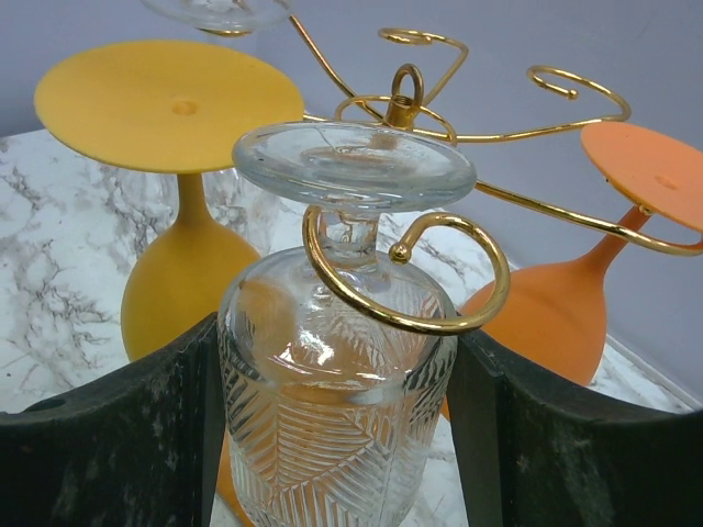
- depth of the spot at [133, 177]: 62.1 centimetres.
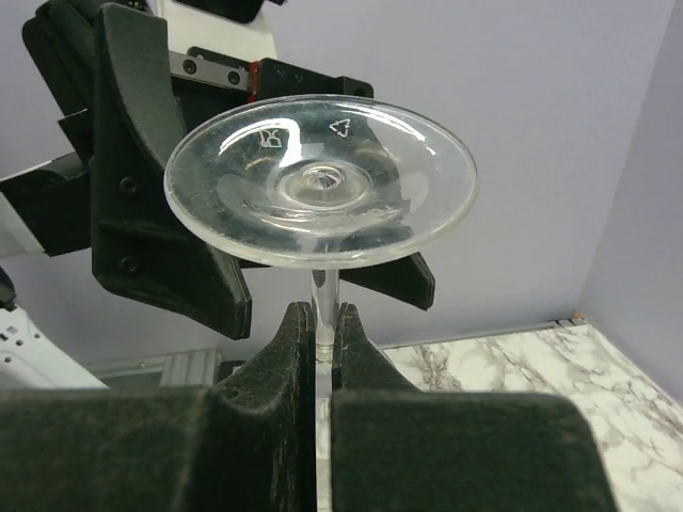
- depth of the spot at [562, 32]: 59.1 centimetres.
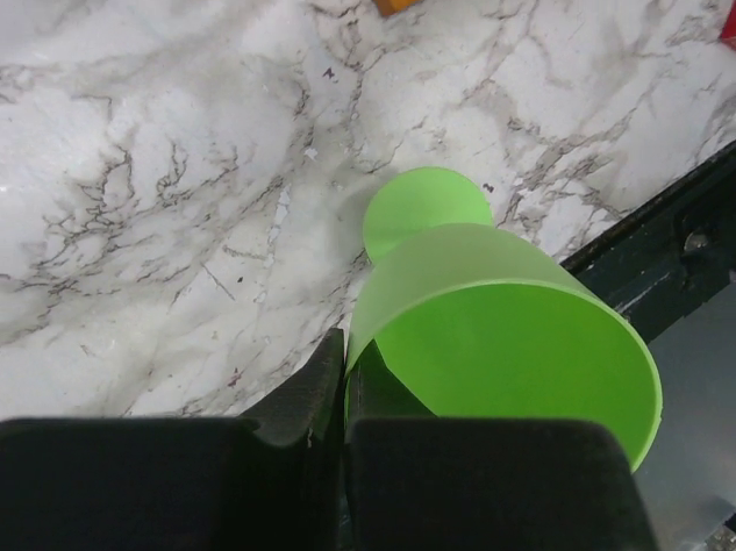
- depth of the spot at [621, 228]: 38.9 centimetres.
